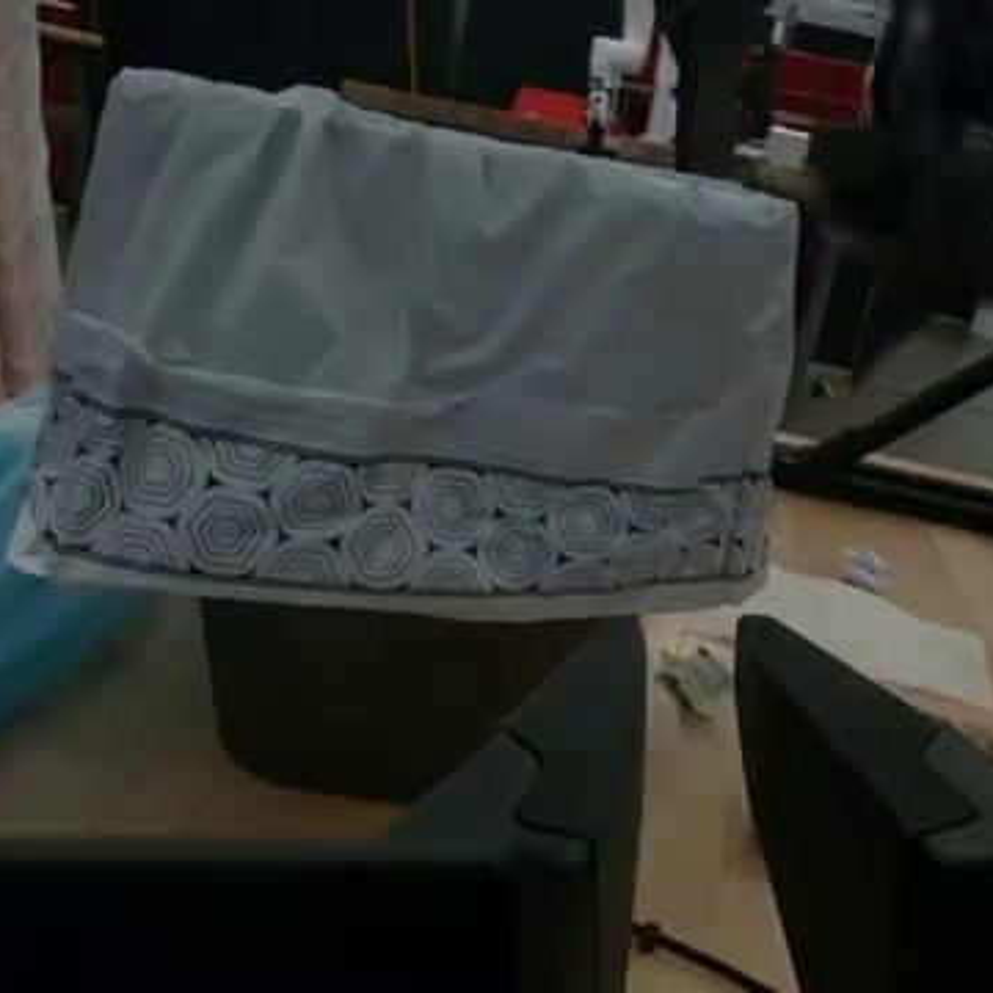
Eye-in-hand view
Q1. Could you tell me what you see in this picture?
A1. I see a pale, wrinkled covering with a band of hexagon patterns over a dark container on a wooden-looking floor, with black gripper fingers in front and a cluttered room behind.

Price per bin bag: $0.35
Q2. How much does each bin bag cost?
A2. Each bin bag costs $0.35.

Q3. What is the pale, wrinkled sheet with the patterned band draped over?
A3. It is draped over a dark, bin-like container.

Q4. Am I right that the grey liner at (417, 304) is wider than 8 cm?
A4. yep

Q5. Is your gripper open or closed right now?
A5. My gripper is open, with a gap between its two fingers.

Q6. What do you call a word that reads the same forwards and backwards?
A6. It is called a palindrome.

